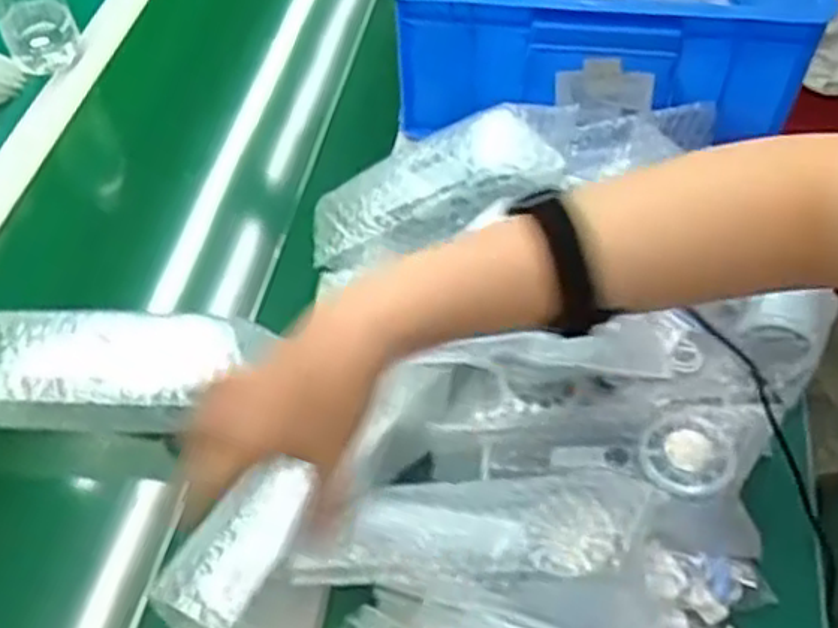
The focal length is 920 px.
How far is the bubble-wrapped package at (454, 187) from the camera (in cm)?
69.3
